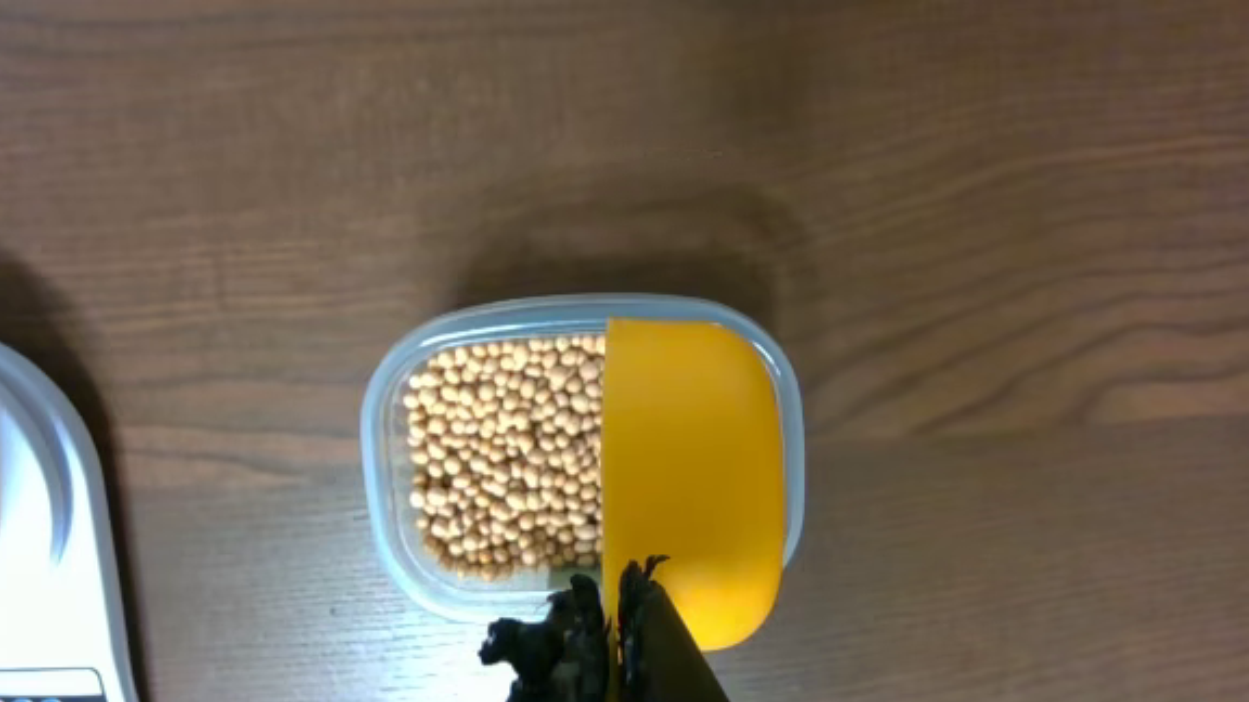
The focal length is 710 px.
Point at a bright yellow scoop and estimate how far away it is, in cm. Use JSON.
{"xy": [690, 412], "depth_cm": 11.9}
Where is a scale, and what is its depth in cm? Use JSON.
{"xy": [20, 700], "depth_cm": 33.3}
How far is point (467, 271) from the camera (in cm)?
31.9
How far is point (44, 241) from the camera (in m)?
0.321
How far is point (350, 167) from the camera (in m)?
0.314
